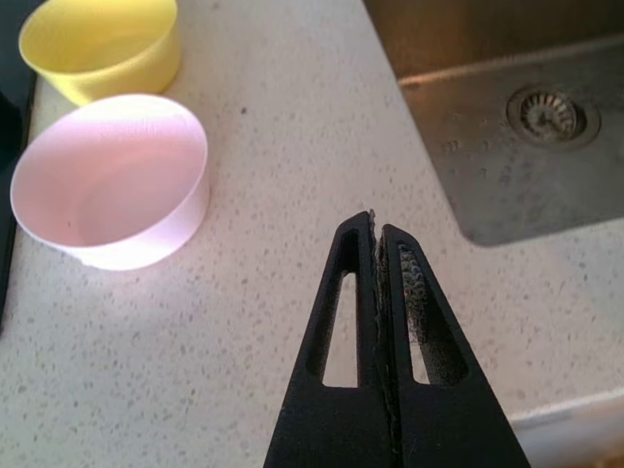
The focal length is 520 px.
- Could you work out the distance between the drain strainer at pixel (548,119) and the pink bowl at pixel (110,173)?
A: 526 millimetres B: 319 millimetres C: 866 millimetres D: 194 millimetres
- A
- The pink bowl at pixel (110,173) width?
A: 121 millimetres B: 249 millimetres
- A
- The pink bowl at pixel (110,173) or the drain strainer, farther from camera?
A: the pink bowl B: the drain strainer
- B
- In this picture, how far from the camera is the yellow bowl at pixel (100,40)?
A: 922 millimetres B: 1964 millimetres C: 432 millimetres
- C
